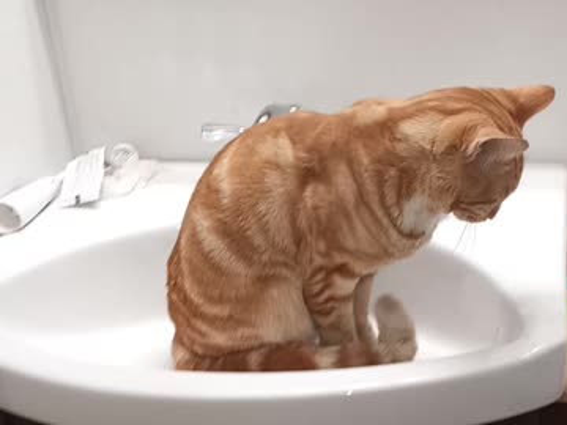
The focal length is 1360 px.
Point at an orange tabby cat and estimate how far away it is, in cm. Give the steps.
Location: (333, 225)
Endpoints: (175, 339), (550, 87)
Apparent size = √((550 - 175)² + (339 - 87)²) = 452 px
Real size ≈ 44.1 cm
Depth = focal length · real size / apparent size = 1360 · 44.1 / 452 = 132.7 cm
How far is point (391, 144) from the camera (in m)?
1.285
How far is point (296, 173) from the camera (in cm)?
132.0
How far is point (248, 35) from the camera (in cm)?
164.4
